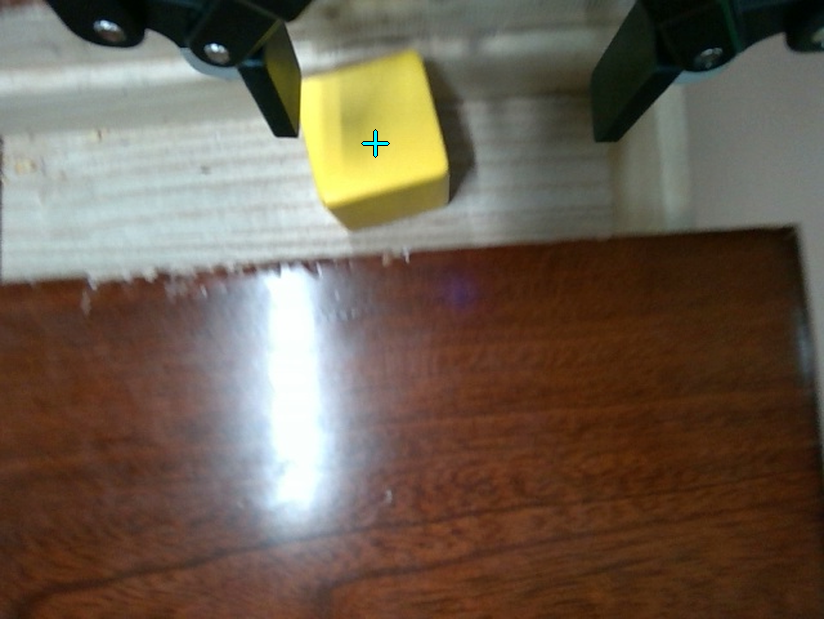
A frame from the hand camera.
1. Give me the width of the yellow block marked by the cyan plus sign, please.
About 5.0 cm
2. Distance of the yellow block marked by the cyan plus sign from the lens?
About 18.1 cm
